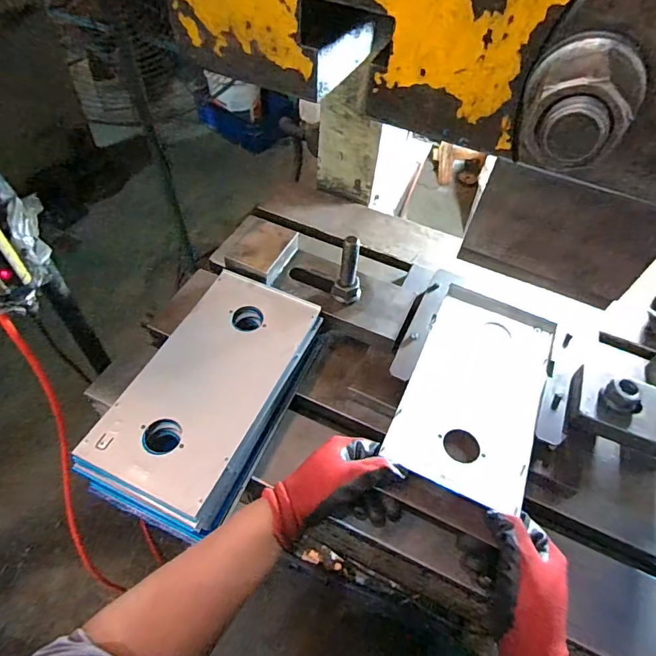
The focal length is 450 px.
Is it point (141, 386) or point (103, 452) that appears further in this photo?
point (141, 386)

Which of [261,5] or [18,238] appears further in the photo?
[18,238]

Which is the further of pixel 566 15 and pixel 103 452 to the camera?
pixel 103 452

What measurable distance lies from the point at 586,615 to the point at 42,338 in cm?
70.2

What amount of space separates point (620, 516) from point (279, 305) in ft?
1.537

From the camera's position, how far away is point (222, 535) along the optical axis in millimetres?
407

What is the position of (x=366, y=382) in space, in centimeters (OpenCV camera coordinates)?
(5.0, 7.0, 57.2)

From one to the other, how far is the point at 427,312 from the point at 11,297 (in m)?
0.468

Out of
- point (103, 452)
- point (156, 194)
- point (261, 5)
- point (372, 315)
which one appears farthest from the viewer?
point (156, 194)

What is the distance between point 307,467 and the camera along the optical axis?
435mm

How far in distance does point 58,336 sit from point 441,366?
50.5 centimetres

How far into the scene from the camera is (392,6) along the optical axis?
16.8 cm

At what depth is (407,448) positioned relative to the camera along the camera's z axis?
469 millimetres

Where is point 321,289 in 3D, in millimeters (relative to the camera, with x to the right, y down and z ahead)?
(-10, -52, 616)

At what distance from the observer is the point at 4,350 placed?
54.0 cm

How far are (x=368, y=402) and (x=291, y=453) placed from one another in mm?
116

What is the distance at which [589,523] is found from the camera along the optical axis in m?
0.502

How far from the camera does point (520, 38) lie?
0.520 feet

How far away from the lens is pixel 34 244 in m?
0.479

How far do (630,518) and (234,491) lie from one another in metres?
0.448

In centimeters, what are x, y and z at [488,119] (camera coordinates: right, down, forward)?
(6.5, -8.5, 18.2)

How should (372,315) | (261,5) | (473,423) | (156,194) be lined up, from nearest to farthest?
(261,5) < (473,423) < (372,315) < (156,194)

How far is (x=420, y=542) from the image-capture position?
0.477 metres
